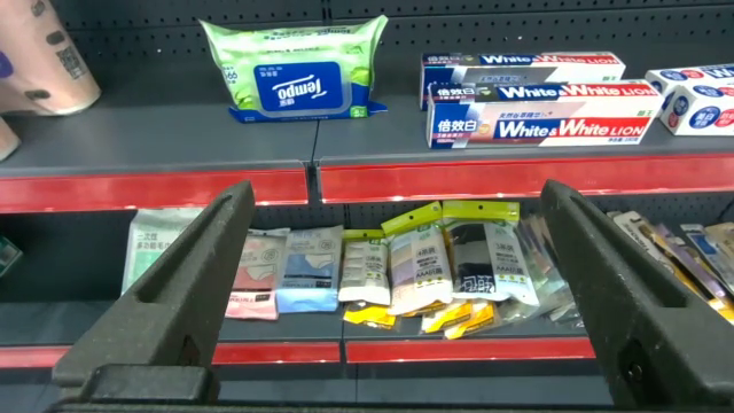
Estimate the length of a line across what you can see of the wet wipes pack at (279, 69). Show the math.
Real size ≈ 16.4 cm
Edge pixels: (221, 71), (373, 67)
Size in the image = √((373 - 221)² + (71 - 67)²) = 152 px
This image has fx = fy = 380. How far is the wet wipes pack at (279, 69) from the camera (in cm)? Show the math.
Distance from the camera = focal length × real size / size in the image = 380 × 16.4 / 152 = 41.0 cm
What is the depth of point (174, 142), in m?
0.43
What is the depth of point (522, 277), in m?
0.65
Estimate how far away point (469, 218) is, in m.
0.77
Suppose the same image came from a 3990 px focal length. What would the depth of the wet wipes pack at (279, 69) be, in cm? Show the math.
Distance from the camera = focal length × real size / size in the image = 3990 × 16.4 / 152 = 430.5 cm
